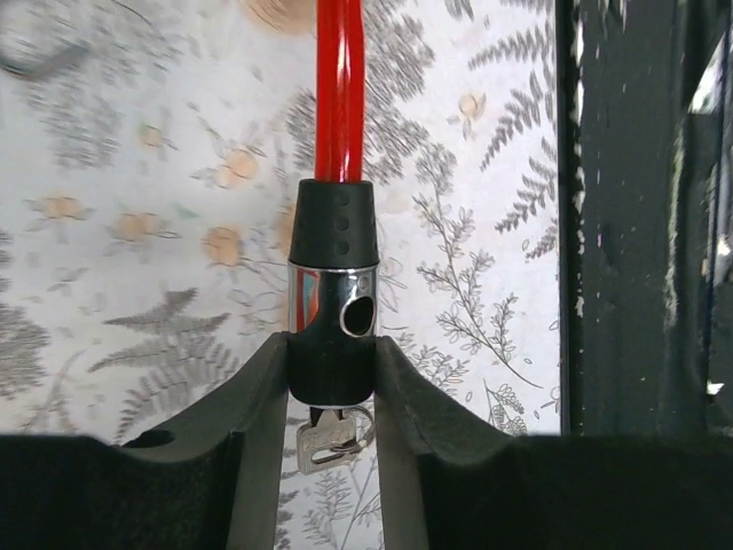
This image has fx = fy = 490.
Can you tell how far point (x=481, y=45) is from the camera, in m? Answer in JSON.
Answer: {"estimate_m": 0.210}
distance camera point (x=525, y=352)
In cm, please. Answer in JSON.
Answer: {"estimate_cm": 24.4}
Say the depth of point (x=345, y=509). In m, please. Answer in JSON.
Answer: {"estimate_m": 0.262}
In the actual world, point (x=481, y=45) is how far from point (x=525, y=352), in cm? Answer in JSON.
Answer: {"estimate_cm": 14.2}
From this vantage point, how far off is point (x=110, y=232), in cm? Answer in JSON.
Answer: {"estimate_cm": 22.3}
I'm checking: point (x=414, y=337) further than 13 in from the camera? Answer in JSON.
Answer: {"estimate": false}
